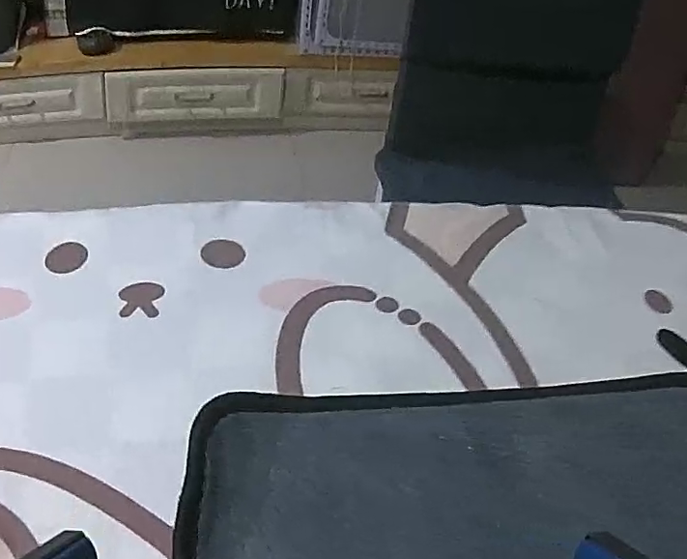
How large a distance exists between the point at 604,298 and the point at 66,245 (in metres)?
0.309

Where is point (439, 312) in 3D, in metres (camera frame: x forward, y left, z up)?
(0.374, -0.050, -0.017)

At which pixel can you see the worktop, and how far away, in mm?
(145, 362), 325 mm

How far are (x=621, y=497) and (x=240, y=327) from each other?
195 mm

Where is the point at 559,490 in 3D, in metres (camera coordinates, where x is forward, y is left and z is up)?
(0.283, -0.091, -0.087)

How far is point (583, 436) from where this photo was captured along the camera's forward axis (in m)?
0.309

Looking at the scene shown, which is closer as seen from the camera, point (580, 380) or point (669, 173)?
point (580, 380)

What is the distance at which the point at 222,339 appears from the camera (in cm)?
34.1

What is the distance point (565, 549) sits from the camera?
0.260 metres

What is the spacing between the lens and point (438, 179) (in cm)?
108.6

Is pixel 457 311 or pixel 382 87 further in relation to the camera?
pixel 382 87

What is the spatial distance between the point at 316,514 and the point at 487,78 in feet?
3.005

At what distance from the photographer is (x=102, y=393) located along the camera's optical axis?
0.307 m

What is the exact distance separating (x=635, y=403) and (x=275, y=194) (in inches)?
58.43

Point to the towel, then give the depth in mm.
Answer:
(464,516), 268 mm

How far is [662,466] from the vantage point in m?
0.299

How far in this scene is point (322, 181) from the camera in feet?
5.978

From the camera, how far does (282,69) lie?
185.1 centimetres

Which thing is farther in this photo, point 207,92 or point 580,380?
point 207,92
